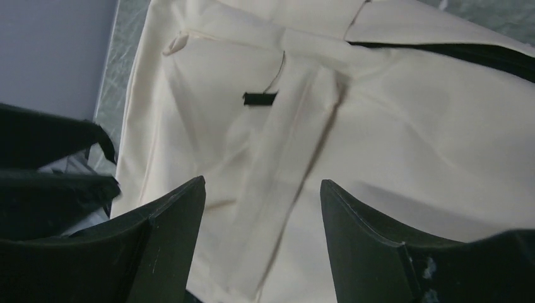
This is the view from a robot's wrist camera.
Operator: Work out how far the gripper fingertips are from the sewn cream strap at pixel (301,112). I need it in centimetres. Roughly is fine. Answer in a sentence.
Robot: Distance from the claw tips to the sewn cream strap at pixel (301,112) is estimated at 9 centimetres.
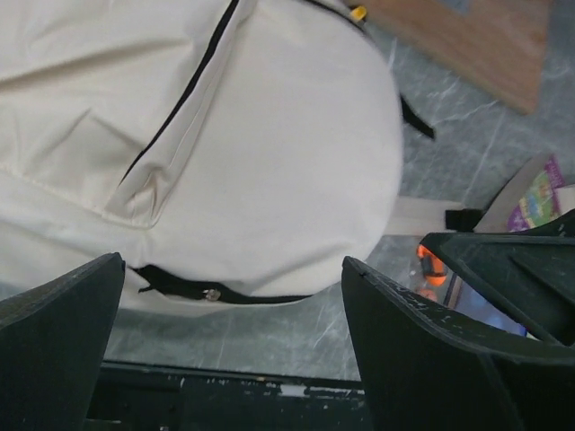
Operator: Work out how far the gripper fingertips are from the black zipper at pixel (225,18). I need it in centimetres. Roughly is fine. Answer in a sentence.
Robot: Distance from the claw tips to the black zipper at pixel (225,18) is estimated at 20 centimetres.
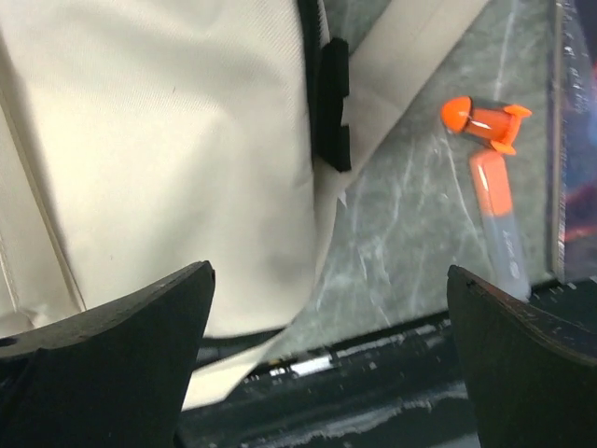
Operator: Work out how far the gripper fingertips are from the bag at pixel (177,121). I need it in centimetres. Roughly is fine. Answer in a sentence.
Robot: Distance from the claw tips to the bag at pixel (177,121) is estimated at 9 centimetres.
